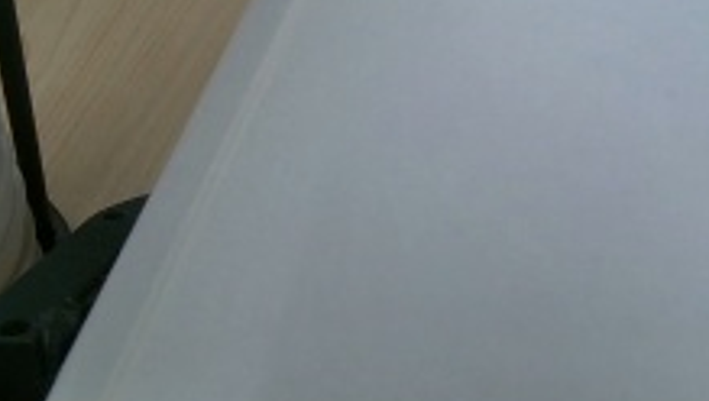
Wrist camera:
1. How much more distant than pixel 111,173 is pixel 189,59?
52 mm
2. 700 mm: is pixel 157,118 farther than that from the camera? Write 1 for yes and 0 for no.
0
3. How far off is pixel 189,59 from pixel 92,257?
255 mm
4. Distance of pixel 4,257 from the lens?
196 mm
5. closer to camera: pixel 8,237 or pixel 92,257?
Pixel 92,257
